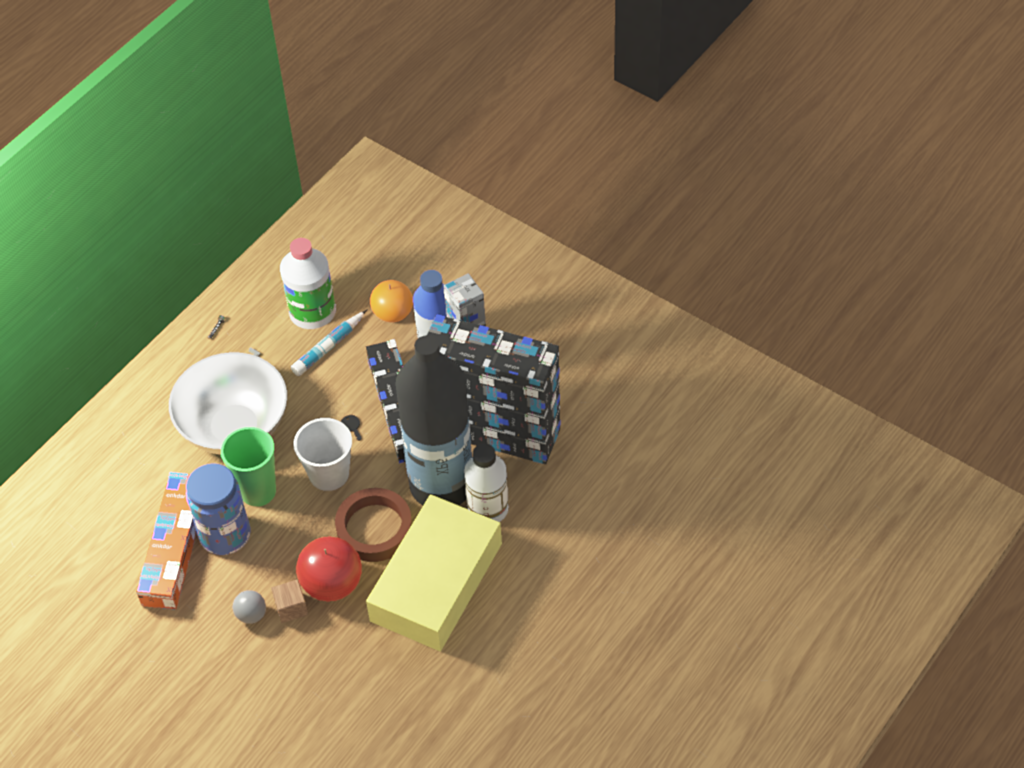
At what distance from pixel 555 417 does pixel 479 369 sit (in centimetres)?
16.1

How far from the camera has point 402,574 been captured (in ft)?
8.172

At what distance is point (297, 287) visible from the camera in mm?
2719

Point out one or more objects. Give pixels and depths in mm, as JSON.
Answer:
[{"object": "bowl", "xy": [226, 399], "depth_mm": 2719}, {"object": "bottle", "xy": [434, 423], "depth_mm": 2443}]

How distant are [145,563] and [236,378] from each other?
318 millimetres

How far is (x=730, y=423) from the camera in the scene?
2.677m

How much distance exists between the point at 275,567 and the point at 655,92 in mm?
1631

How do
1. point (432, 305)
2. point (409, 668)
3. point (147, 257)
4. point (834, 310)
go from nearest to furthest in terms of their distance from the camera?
point (409, 668)
point (432, 305)
point (147, 257)
point (834, 310)

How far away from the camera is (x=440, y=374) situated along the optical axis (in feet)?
7.885

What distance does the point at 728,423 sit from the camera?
267.7 cm

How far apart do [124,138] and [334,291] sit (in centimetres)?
37.2

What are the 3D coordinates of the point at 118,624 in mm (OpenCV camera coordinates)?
(-510, 311, 2523)

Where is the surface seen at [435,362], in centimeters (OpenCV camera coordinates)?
(-9.4, -2.6, 239.2)

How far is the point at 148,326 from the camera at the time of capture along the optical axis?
3.096 m

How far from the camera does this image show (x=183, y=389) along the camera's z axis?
2683 mm

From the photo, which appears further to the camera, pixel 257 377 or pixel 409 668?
pixel 257 377

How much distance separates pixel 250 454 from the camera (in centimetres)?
260.9

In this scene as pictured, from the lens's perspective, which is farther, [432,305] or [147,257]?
[147,257]
